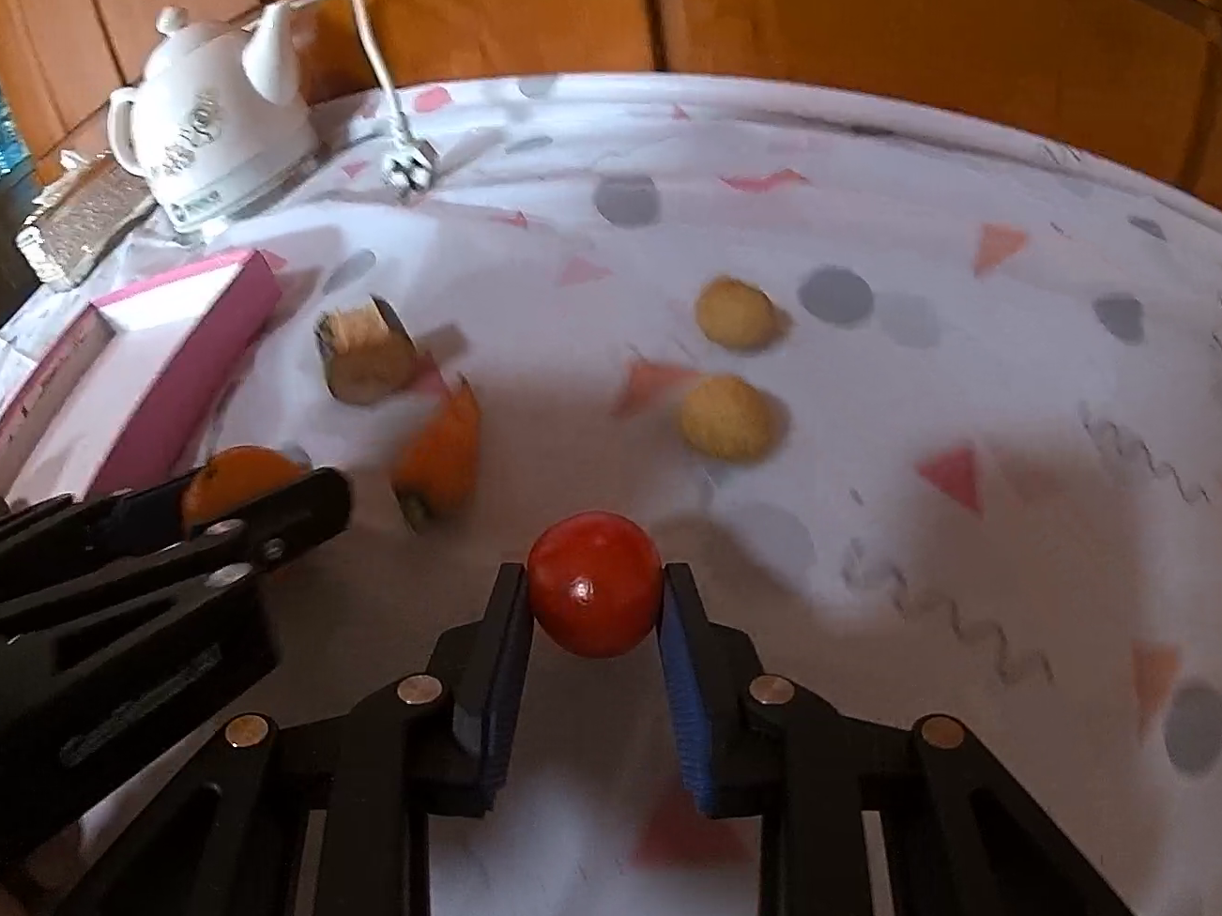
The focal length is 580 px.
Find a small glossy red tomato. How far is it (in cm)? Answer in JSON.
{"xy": [594, 583], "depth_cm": 10.8}
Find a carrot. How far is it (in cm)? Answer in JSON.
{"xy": [442, 461], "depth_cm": 15.9}
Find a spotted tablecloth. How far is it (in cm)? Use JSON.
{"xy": [935, 428], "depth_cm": 16.5}
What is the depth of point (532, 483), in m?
0.171
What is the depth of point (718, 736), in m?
0.071
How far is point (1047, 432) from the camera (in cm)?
15.5
